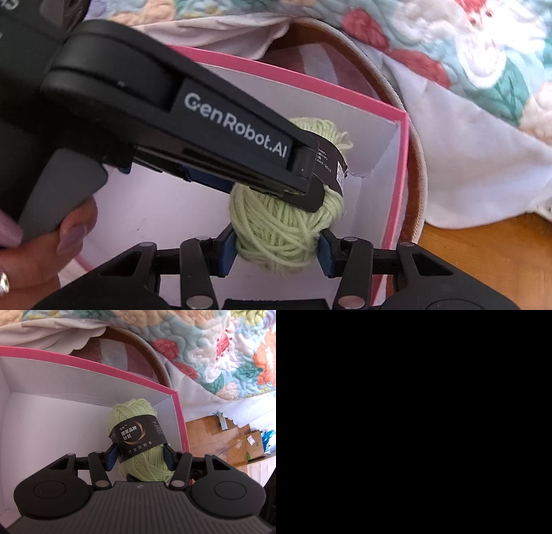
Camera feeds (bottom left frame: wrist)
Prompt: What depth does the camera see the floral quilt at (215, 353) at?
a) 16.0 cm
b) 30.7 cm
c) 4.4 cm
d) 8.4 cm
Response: a)

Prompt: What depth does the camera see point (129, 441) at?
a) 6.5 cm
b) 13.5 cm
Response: b)

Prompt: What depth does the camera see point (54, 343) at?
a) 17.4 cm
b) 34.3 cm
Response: a)

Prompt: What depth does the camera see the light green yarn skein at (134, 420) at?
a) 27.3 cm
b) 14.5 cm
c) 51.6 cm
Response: b)

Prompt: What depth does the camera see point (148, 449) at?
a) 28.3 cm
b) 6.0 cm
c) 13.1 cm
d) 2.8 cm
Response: c)

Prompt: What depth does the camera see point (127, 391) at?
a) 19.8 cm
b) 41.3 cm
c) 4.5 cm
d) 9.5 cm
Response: a)

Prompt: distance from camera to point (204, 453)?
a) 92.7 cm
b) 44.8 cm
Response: b)

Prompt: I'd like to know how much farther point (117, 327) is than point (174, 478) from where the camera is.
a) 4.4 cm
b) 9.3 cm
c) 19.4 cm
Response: b)

